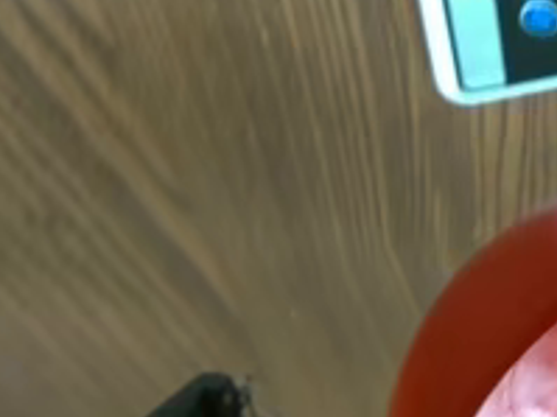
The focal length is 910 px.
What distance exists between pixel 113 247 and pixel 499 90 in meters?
0.159

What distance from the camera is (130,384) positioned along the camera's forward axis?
17.36 inches

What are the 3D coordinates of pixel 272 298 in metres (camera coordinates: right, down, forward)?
(0.000, 0.038, 0.410)

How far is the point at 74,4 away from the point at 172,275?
135 millimetres

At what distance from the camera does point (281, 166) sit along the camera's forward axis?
1.149 ft

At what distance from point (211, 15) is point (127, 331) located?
0.541 feet

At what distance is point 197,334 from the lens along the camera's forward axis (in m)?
0.420

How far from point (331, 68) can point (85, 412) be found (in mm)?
219

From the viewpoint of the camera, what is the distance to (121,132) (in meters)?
0.328

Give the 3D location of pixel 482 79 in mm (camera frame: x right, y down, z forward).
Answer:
(71, -45, 309)

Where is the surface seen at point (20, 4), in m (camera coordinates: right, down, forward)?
(-0.074, -0.061, 0.285)

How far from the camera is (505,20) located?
289mm

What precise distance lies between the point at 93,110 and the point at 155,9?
45 mm

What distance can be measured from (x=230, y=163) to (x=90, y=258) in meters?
0.069

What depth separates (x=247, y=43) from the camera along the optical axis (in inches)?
12.03

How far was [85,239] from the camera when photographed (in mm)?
365

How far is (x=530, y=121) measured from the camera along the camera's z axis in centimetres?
35.1

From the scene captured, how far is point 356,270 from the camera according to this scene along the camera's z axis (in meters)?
0.404
